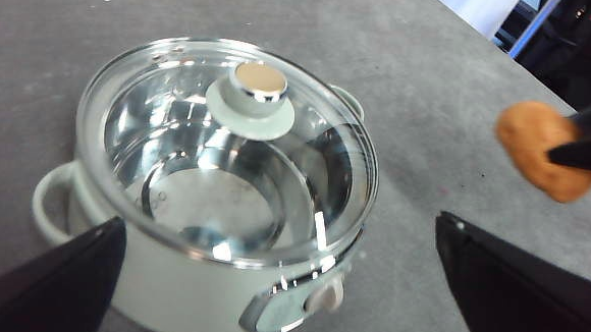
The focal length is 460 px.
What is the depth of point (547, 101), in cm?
87.7
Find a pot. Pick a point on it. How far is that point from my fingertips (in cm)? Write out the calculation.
Where the fingertips would meet: pixel (281, 229), depth ≈ 13.3 cm
Pot: pixel (151, 297), depth ≈ 32.6 cm
Forward = object depth − fingertip depth = 32.6 − 13.3 = 19.3 cm
Right of the fingertips ≈ -9.1 cm
Down from the fingertips ≈ 8.7 cm
Distance = √(forward² + right² + down²) = √(19.3² + (-9.1)² + 8.7²) = 23.0 cm
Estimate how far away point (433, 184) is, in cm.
61.4
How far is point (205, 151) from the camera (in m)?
0.49
